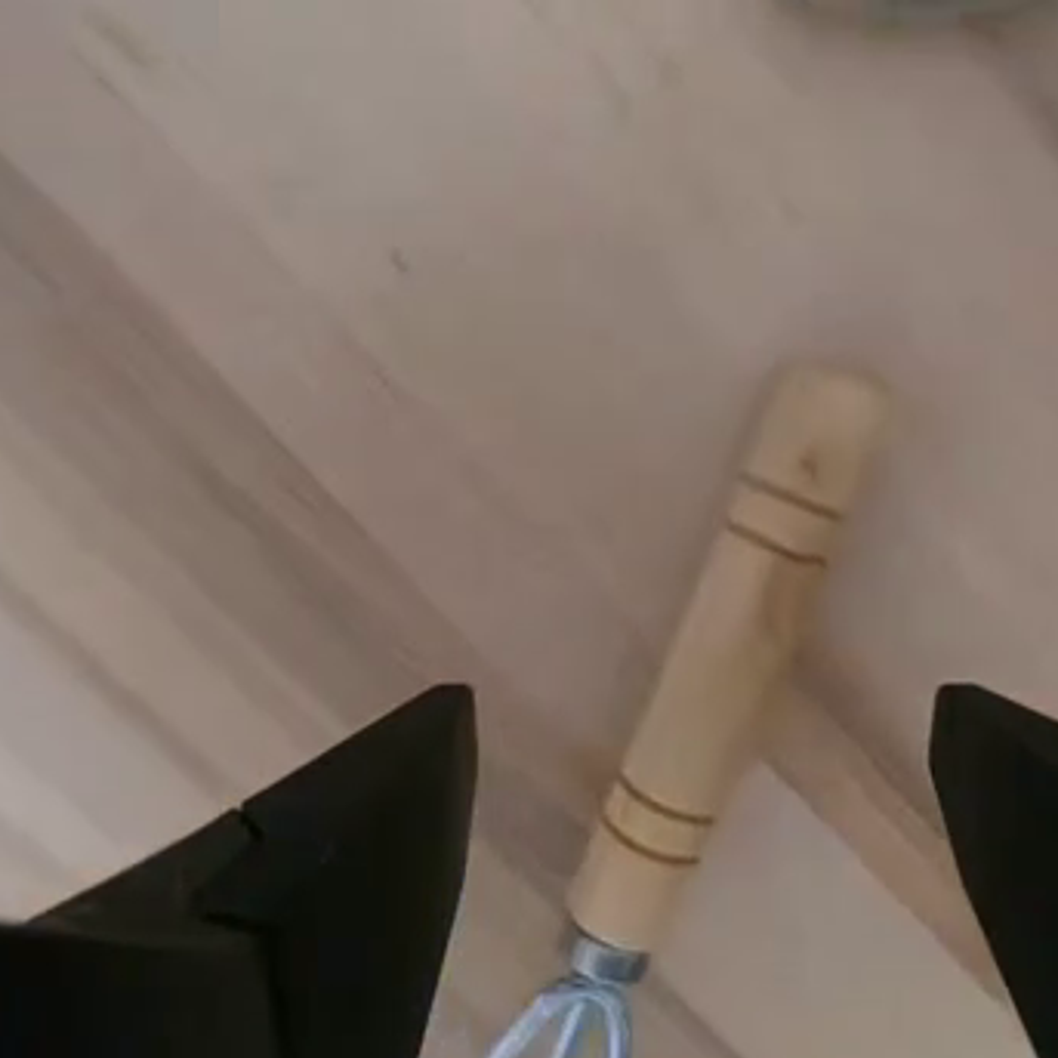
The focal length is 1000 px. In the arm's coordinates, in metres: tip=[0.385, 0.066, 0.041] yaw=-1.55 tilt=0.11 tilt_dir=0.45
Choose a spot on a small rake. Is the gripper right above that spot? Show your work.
Small rake: pixel (686, 806)
Where the gripper would land: (703, 622)
Error right in the picture ≈ -0.003 m
Error up in the picture ≈ -0.027 m
Picture right, in the arm's axes = (cos(yaw), sin(yaw)) = (cos(-1.55), sin(-1.55)) = (0.021, -1.000)
Picture up, in the arm's axes = (-sin(yaw), cos(yaw)) = (1.000, 0.021)
Move = error right × picture right + error up × picture up = -0.003 × (0.021, -1.000) + (-0.027) × (1.000, 0.021) = (-0.027, 0.002) m
Goal = tip + move = (0.385, 0.066) + (-0.027, 0.002) = (0.358, 0.068) m
Length of the move = √((-0.027)² + 0.002²) = 0.027 m
Lined up (within 0.02 m)? 0.027 ≥ 0.02, so no
